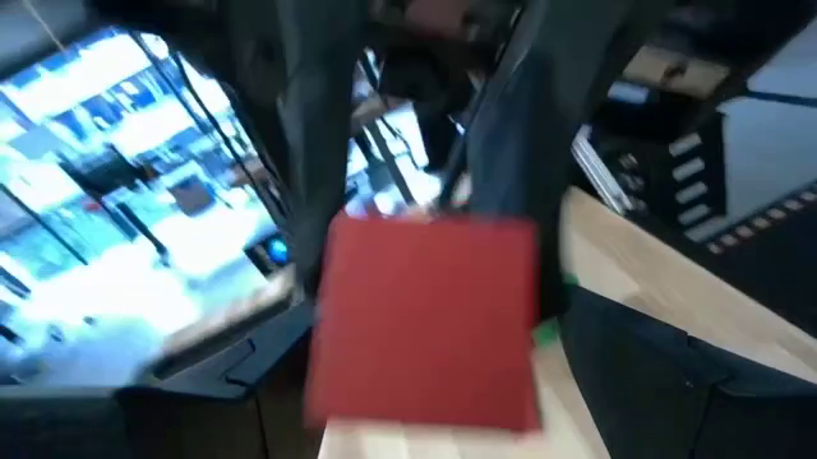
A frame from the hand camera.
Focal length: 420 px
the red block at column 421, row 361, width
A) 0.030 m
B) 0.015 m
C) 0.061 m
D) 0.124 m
A
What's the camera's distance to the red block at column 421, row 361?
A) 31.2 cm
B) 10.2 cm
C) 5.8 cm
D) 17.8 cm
C
